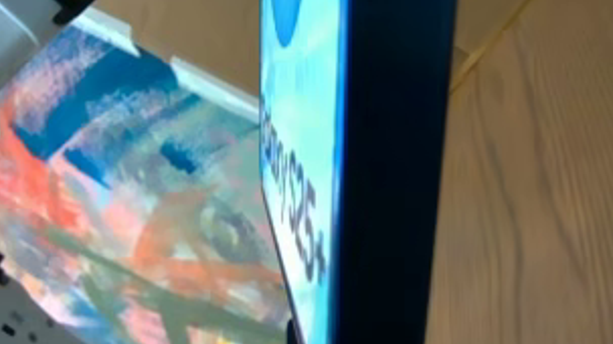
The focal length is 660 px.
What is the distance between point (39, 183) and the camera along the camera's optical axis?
105.9 centimetres

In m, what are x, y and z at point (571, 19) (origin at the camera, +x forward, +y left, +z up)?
(0.646, -0.255, 0.146)

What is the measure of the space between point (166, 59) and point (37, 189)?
1.176ft

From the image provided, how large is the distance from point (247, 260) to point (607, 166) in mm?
736

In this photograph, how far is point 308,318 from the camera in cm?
6.0

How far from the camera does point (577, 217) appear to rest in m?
0.48

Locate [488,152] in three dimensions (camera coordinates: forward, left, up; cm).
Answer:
(67.2, -18.5, 1.8)

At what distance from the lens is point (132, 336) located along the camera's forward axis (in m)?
1.26

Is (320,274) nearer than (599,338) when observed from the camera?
Yes

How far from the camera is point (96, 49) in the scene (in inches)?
35.88

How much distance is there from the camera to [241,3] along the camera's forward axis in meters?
0.83

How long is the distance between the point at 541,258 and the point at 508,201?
0.312 ft

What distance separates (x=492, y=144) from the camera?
673 mm

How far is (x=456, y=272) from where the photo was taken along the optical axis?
614mm

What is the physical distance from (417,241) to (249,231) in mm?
1042

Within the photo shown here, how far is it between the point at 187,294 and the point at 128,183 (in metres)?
0.26

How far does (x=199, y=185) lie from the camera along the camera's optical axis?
40.83 inches

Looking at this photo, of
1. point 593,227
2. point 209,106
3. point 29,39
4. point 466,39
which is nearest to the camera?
point 29,39

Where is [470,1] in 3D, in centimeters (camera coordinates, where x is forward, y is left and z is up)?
(76.8, -18.7, 19.3)

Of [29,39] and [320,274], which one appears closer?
[320,274]

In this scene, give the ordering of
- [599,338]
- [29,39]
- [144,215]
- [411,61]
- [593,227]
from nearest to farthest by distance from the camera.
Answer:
[411,61]
[29,39]
[599,338]
[593,227]
[144,215]

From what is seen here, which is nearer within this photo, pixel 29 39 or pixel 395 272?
pixel 395 272

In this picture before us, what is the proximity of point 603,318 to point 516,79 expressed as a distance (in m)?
0.34
